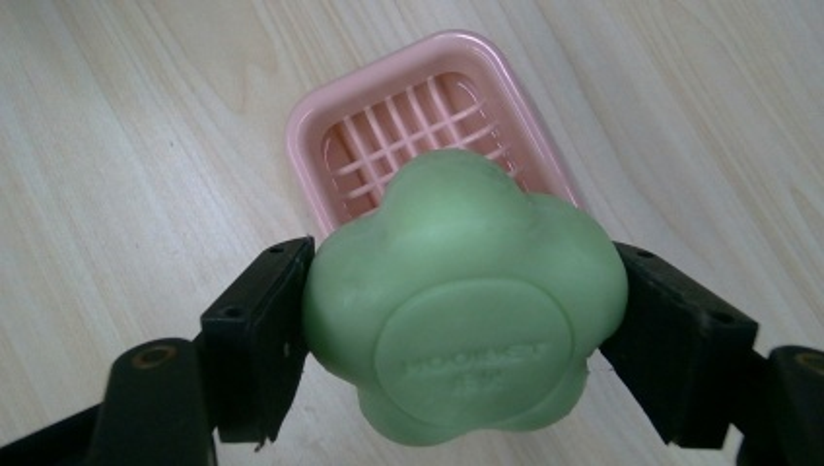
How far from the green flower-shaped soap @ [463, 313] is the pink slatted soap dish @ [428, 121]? 110 mm
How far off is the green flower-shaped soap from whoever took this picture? 68 mm
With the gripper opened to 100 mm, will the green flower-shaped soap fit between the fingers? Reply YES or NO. YES
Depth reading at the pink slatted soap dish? 162 mm
